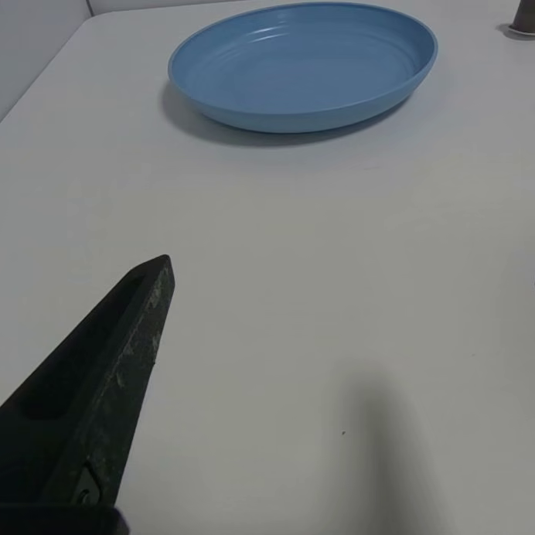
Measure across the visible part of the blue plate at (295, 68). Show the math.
Actual size ≈ 19.0 cm
Edge pixels: (170, 79), (435, 56)
Size in the image = sqrt((435 - 170)^2 + (79 - 56)^2) = 266 px
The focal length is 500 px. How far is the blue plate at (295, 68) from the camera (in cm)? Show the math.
Depth = focal length * actual size / size in the image = 500 * 19.0 / 266 = 35.7 cm
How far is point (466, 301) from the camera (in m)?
0.225
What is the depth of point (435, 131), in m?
0.328
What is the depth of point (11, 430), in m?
0.071
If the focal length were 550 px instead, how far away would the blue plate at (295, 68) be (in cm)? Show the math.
Depth = focal length * actual size / size in the image = 550 * 19.0 / 266 = 39.3 cm
